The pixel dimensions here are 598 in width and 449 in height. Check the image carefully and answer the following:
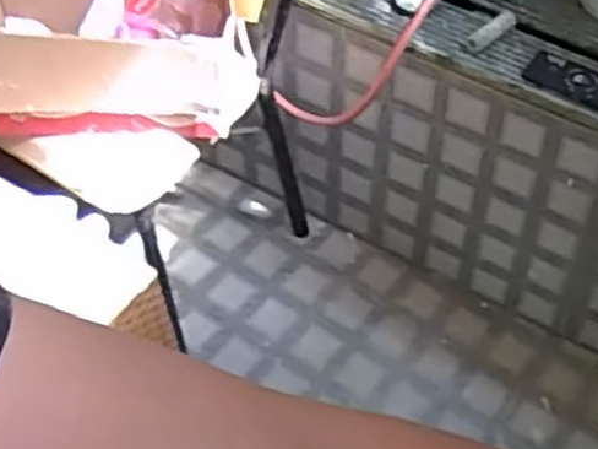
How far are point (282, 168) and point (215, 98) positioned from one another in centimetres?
58.6

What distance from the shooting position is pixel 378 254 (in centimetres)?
181.9

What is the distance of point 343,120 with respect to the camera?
1587 mm

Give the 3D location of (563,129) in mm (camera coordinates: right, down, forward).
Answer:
(406, -145, 1374)

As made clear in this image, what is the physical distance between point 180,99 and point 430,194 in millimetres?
557

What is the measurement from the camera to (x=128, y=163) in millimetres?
1429

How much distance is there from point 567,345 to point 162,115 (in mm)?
870

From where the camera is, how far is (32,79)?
4.065ft

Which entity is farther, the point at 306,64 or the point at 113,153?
the point at 306,64

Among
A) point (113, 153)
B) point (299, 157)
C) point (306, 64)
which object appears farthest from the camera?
point (299, 157)

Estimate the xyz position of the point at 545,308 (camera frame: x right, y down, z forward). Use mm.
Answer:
(456, 155, 1680)

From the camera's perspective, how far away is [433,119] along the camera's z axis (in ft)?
4.969

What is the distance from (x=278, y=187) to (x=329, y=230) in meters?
0.131

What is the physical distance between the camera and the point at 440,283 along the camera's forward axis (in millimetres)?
1778

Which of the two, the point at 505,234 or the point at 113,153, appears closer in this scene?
the point at 113,153

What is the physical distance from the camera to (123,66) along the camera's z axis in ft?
4.045

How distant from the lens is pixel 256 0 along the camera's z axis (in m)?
1.431

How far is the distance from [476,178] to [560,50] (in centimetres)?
27.3

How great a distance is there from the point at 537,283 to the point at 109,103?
83.1cm

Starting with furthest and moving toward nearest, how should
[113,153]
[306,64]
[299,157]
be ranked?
[299,157]
[306,64]
[113,153]

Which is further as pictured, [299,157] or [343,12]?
[299,157]

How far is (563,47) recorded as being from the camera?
4.692 feet

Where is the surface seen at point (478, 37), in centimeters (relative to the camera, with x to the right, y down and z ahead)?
(28.7, -29.8, 143.1)
